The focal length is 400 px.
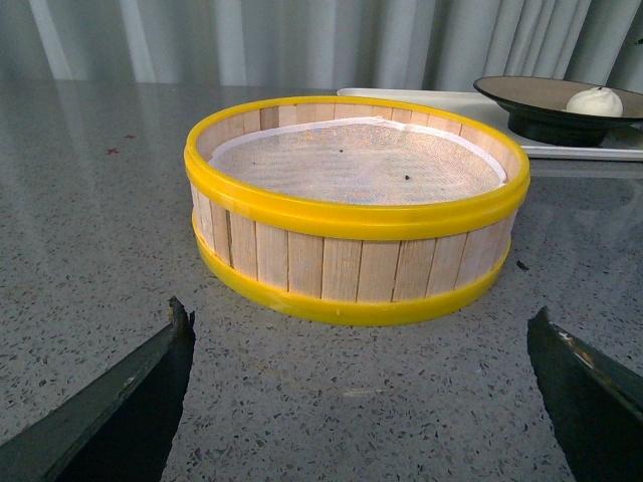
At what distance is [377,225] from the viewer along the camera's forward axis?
0.177 m

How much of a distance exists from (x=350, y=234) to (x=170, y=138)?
347 mm

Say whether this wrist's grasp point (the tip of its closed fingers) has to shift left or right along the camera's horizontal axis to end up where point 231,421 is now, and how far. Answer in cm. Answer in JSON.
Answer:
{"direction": "left", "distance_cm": 4.4}

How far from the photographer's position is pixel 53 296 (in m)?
0.217

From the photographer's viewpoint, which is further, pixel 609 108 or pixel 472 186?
pixel 609 108

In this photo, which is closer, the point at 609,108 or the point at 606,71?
the point at 609,108

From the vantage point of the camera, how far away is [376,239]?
18.0 centimetres

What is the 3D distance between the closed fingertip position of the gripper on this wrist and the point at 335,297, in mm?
99

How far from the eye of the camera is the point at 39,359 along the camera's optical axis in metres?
0.180

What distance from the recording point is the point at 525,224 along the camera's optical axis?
31.3 centimetres

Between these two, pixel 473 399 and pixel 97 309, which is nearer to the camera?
pixel 473 399

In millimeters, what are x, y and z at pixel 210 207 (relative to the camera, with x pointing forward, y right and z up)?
(212, -58, 21)

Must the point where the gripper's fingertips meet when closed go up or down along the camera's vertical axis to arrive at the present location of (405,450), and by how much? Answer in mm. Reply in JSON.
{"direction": "down", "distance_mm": 56}

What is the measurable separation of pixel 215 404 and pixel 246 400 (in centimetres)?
1.3

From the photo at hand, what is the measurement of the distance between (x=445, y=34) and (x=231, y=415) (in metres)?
0.731

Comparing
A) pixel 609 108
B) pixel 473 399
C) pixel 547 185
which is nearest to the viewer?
pixel 473 399

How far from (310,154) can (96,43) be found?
22.93 inches

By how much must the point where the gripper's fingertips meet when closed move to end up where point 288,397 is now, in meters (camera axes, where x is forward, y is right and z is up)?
(0.068, -0.023, -0.042)

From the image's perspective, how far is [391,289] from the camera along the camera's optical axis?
0.198m

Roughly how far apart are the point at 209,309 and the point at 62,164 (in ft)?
0.885

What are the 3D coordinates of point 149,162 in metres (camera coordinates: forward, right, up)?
(0.386, -0.166, 0.082)

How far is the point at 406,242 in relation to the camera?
7.26 inches

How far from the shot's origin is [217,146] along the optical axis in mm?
295

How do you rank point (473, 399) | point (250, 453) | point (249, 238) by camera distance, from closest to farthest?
point (250, 453) → point (473, 399) → point (249, 238)

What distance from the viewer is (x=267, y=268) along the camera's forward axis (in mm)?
204

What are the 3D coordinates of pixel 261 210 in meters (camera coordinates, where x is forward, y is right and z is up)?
(0.186, -0.028, 0.017)

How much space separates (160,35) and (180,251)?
57.0 centimetres
